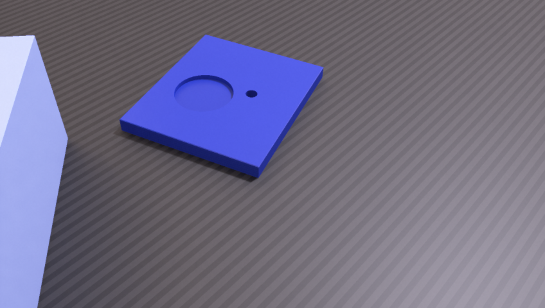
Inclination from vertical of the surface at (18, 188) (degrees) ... 0°
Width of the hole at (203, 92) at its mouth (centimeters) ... 4.8 centimetres
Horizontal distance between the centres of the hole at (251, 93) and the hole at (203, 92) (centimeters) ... 3.9 centimetres
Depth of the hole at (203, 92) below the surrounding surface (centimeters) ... 0.4 centimetres
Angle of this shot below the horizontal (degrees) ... 45°
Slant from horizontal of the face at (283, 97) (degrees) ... 0°
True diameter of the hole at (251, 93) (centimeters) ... 1.0 centimetres
